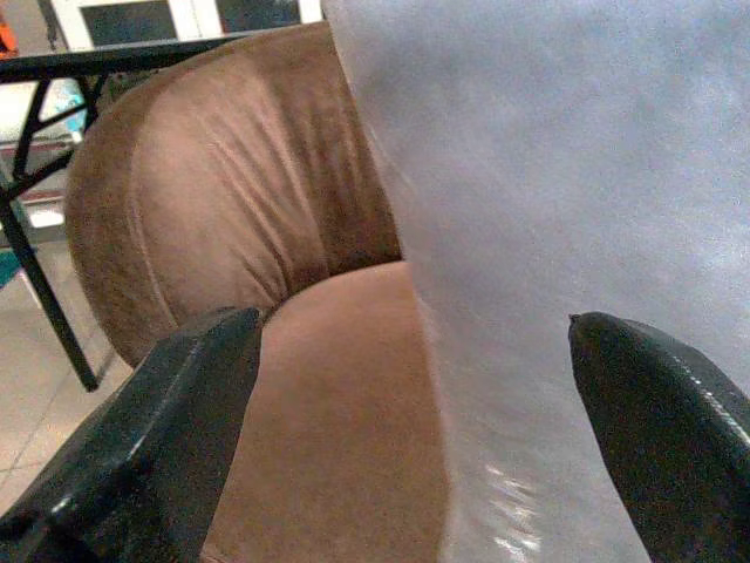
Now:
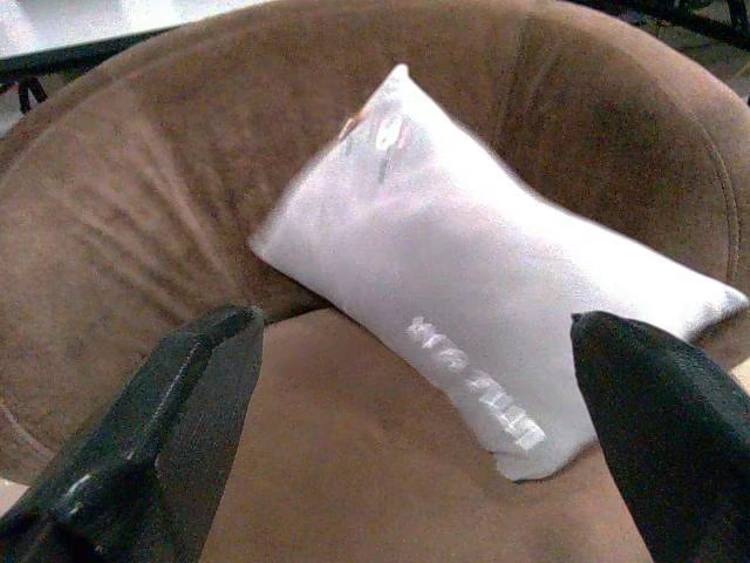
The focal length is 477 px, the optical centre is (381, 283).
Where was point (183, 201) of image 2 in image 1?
[285, 145]
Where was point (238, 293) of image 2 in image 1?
[317, 236]
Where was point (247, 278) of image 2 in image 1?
[327, 222]
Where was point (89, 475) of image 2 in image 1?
on the gripper
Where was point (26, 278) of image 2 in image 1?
[174, 168]
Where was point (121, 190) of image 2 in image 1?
[241, 125]
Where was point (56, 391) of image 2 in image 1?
[186, 265]
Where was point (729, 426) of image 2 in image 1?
on the gripper
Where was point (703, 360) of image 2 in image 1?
on the gripper
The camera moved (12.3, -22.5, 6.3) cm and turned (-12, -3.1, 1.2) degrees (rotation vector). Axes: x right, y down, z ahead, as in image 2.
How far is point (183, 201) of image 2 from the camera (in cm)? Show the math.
Match in image 1: (285, 145)
Lens distortion: small
With the camera's turn undone = (285, 145) rotated by (12, 3.1, -1.2) degrees = (300, 32)
Shift in y = 32 − 201 = -169 px
Pixels from centre = 32 − 283 = -251 px
Depth = (focal length × move down − pixels from centre × move ahead) ÷ shift = (477 × (-22.5) − (-251) × 6.3) ÷ (-169) = (-10732.5 − (-1581.3)) ÷ (-169) = -9151.2 ÷ (-169) = 54.1 cm
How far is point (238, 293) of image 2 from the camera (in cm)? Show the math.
Match in image 1: (317, 236)
Lens distortion: small
With the camera's turn undone = (317, 236) rotated by (12, 3.1, -1.2) degrees = (339, 133)
Shift in y = 133 − 293 = -160 px
Pixels from centre = 133 − 283 = -150 px
Depth = (focal length × move down − pixels from centre × move ahead) ÷ shift = (477 × (-22.5) − (-150) × 6.3) ÷ (-160) = (-10732.5 − (-945)) ÷ (-160) = -9787.5 ÷ (-160) = 61.2 cm
